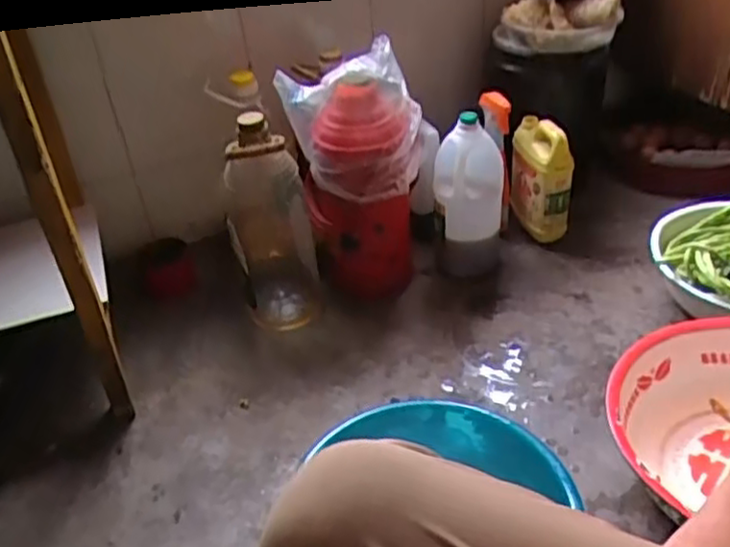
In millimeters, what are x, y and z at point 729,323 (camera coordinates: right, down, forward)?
(494, 68, 957)

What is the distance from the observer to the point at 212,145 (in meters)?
1.298

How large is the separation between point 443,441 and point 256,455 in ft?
0.844

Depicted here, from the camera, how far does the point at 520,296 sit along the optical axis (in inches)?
47.54

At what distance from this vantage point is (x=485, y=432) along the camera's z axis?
35.94 inches

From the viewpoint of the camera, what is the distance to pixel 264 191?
44.91 inches

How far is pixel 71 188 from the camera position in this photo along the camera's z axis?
115.3cm

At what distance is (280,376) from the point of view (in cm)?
111.6

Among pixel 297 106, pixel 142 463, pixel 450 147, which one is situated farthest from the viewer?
pixel 450 147

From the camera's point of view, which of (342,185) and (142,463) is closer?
(142,463)

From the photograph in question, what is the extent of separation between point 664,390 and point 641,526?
0.192 m

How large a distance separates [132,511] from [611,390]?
2.050 feet

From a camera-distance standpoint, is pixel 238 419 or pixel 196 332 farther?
pixel 196 332

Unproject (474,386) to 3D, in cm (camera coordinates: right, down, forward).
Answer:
(16.4, 16.9, 105.7)

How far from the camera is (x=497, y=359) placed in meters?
1.097

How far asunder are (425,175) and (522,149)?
0.701 ft

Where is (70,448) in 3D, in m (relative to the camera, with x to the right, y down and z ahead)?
(-0.428, 0.255, 1.028)

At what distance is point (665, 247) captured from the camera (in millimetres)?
1124

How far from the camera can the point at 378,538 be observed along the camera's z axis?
356 mm

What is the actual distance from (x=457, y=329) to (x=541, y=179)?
0.338 metres

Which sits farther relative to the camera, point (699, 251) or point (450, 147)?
point (450, 147)

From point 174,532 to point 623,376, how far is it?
1.972 ft

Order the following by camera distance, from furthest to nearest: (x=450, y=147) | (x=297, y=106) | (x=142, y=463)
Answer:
(x=450, y=147), (x=297, y=106), (x=142, y=463)
